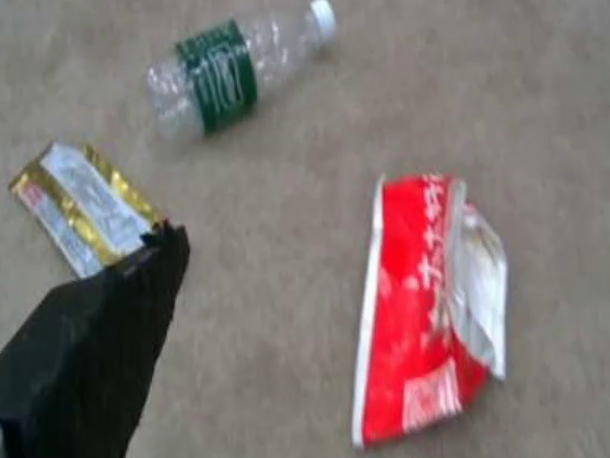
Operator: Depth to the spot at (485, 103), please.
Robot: ~457 millimeters.
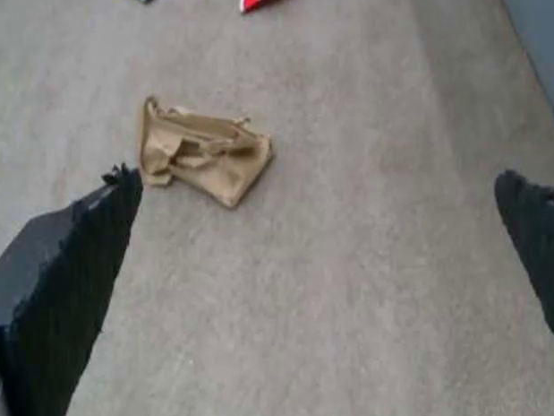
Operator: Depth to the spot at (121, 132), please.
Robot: ~582 millimeters.
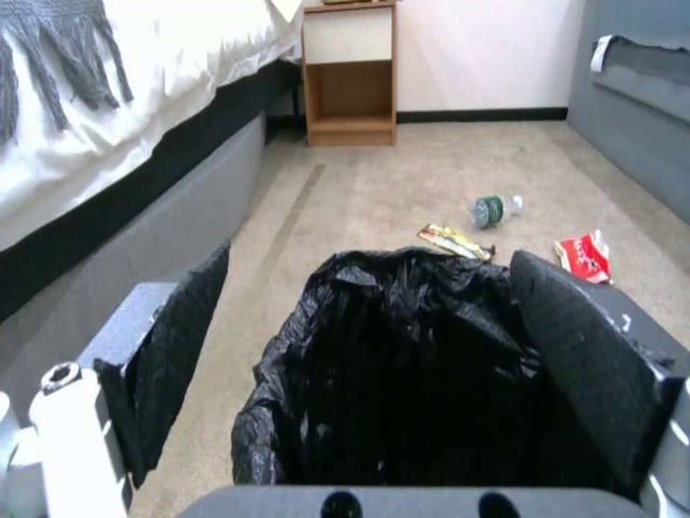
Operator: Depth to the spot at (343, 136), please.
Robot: ~1591 millimeters.
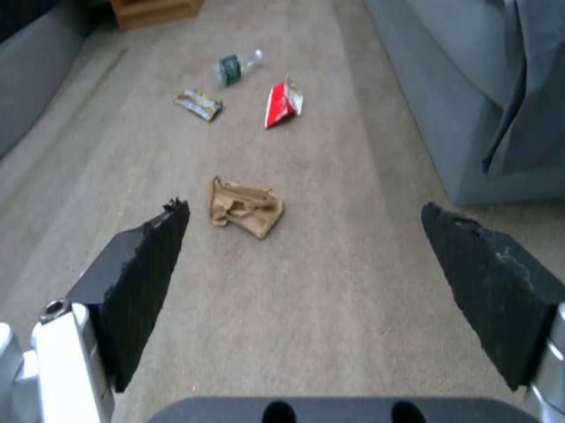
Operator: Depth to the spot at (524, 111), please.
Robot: ~350 millimeters.
